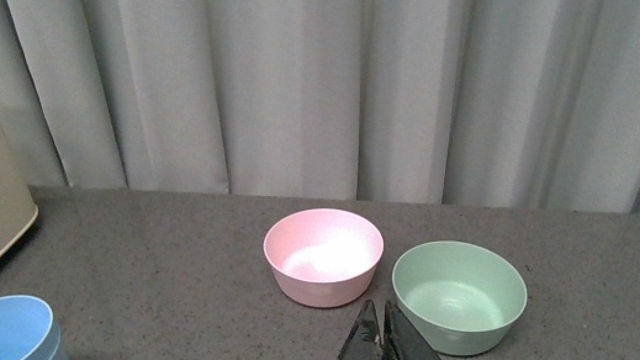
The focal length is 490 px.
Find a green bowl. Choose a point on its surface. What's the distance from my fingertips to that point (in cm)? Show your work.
Where the fingertips would meet: pixel (364, 313), depth ≈ 10.0 cm
Green bowl: pixel (461, 292), depth ≈ 49.2 cm
Forward = object depth − fingertip depth = 49.2 − 10.0 = 39.2 cm
Right of the fingertips ≈ 12.8 cm
Down from the fingertips ≈ 6.7 cm
Total distance = √(forward² + right² + down²) = √(39.2² + 12.8² + 6.7²) = 41.8 cm
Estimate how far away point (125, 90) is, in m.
0.597
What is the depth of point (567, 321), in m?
0.465
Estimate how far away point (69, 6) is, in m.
0.525
